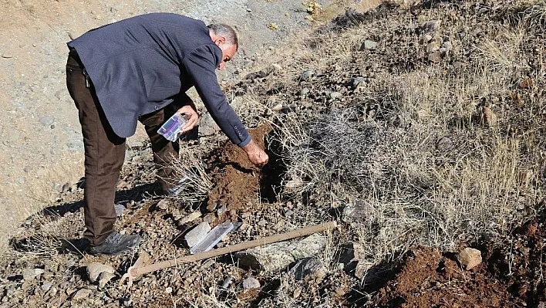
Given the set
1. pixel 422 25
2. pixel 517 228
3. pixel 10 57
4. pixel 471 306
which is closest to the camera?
pixel 471 306

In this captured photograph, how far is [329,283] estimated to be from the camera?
9.68 ft

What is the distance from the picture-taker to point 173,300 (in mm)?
3086

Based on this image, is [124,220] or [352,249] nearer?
[352,249]

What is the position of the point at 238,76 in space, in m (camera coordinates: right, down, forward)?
(-0.52, -1.17, 7.91)

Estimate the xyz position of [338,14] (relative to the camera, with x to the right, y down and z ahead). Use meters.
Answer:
(1.18, -2.54, 9.53)

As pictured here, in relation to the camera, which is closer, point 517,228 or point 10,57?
point 517,228

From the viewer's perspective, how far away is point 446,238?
302 centimetres

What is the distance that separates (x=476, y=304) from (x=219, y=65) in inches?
79.8

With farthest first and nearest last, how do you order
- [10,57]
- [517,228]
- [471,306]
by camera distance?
[10,57], [517,228], [471,306]

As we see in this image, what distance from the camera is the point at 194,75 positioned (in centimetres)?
319

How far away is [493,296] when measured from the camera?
2.61 metres

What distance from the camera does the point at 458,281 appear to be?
8.89 ft

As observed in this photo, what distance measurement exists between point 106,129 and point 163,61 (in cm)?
57

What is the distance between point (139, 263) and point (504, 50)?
3.73 meters

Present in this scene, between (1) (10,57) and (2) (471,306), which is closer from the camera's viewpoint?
(2) (471,306)

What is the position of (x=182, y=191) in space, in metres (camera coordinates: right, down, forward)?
(-0.71, 0.29, 4.10)

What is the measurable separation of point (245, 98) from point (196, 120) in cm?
158

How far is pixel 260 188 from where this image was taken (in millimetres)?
3918

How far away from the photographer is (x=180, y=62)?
328 centimetres

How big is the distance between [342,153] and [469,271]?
4.30 ft

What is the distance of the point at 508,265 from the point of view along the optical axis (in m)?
2.74

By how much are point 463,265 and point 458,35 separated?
346cm
